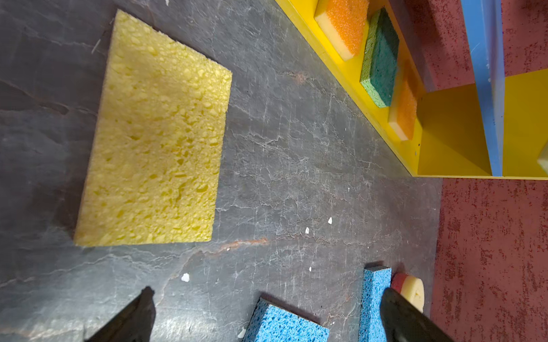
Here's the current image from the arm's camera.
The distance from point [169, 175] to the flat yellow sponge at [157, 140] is 2.1 cm.
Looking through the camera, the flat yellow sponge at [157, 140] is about 13.6 cm away.
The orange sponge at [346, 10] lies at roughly 25.8 cm from the camera.
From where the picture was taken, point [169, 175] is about 14.1 cm away.
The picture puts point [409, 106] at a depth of 41.2 cm.
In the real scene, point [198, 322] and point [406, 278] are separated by 41.6 cm, point to point.
